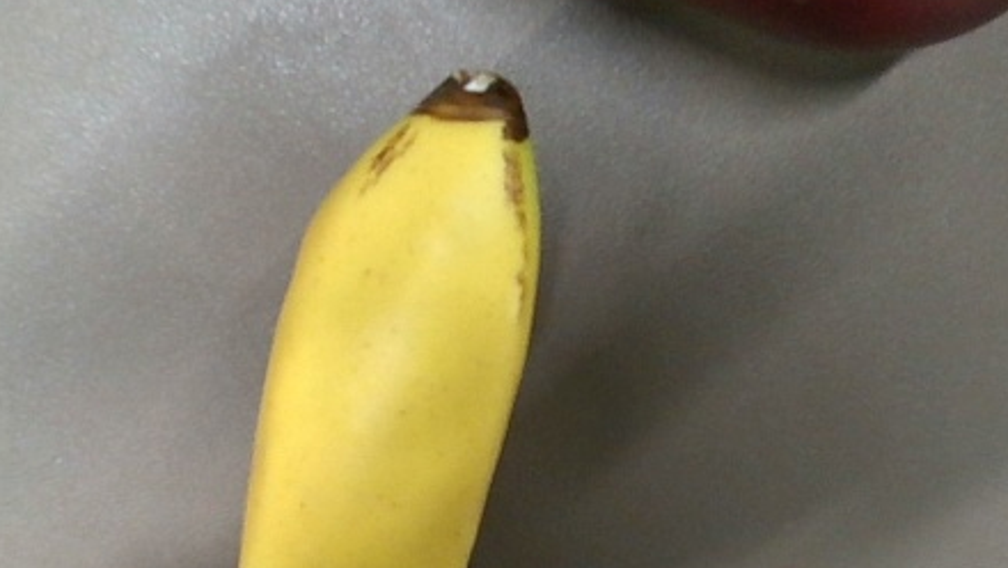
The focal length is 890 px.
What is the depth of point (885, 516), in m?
0.159
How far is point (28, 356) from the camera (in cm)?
14.8
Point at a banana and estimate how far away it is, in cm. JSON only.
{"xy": [397, 365], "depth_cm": 11.1}
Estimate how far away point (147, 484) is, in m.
0.153
